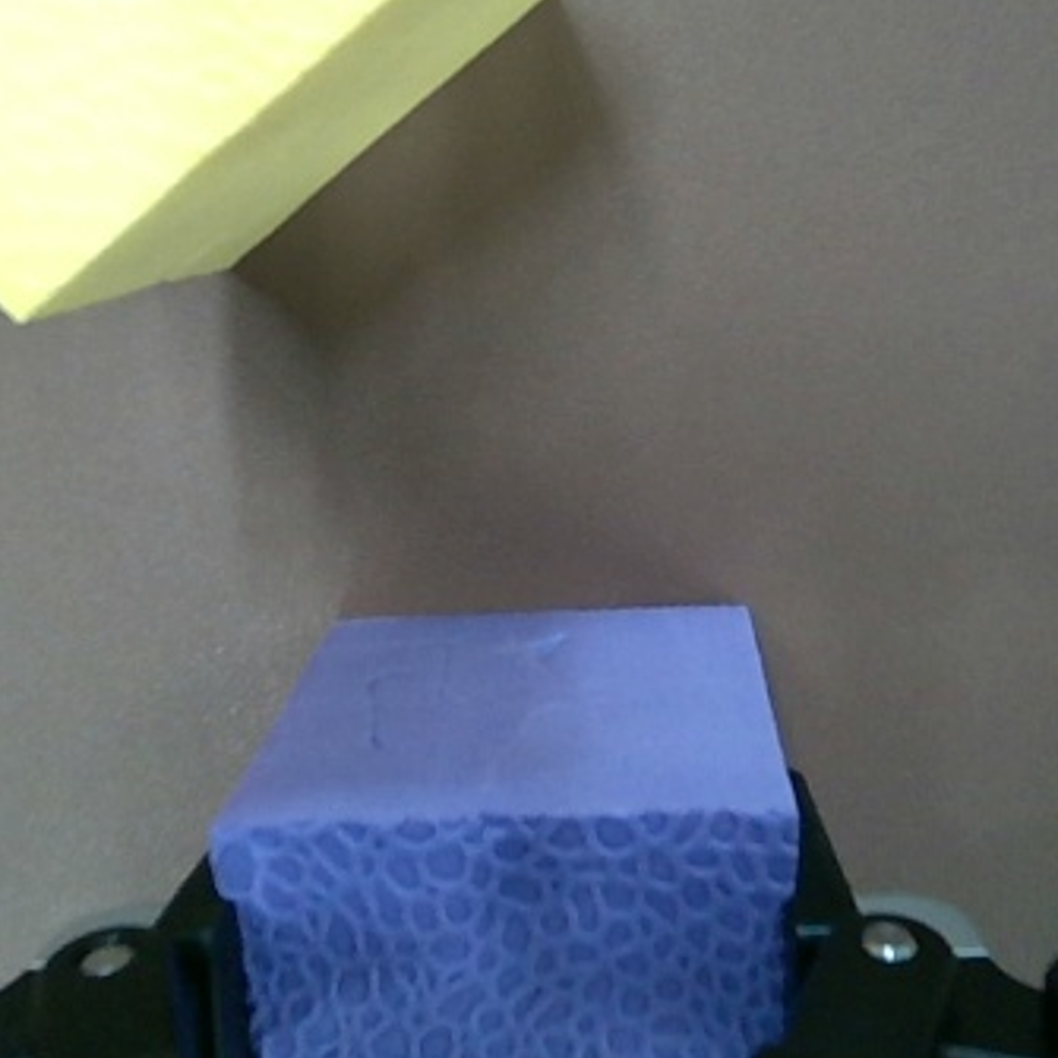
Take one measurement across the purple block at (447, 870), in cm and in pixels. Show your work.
Physical span ~ 5.7 cm
Endpoints: (216, 870), (794, 870)
Apparent span = 794 - 216 = 578 px
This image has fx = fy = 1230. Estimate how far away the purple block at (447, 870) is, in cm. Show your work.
Depth = focal length * physical span / apparent span = 1230 * 5.7 / 578 = 12.1 cm
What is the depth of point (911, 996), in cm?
10.5
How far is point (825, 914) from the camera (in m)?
0.120
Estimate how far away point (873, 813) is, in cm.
18.7
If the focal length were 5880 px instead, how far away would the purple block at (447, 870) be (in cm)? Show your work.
Depth = focal length * physical span / apparent span = 5880 * 5.7 / 578 = 58.0 cm
